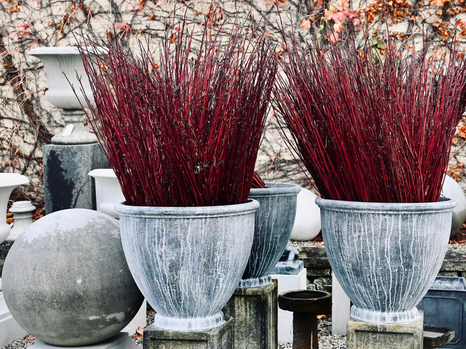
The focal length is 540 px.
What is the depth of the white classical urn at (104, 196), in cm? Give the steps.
Edges: (103, 168), (115, 218)
Actual size: about 32.2 cm
Apparent size = sqrt((115 - 103)^2 + (218 - 168)^2) = 51 px
Distance = focal length * actual size / apparent size = 540 * 32.2 / 51 = 340.9 cm
